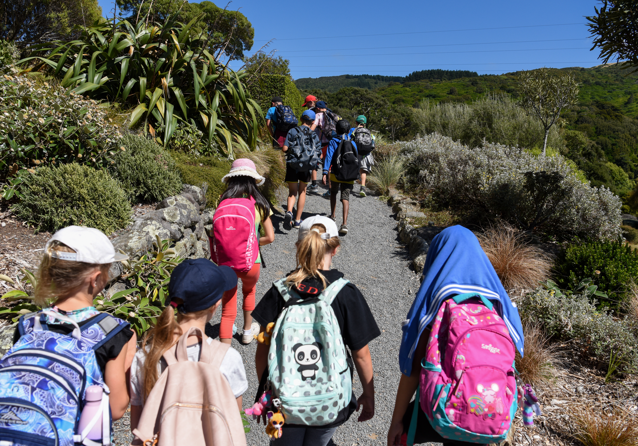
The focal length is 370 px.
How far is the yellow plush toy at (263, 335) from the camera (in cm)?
168.4
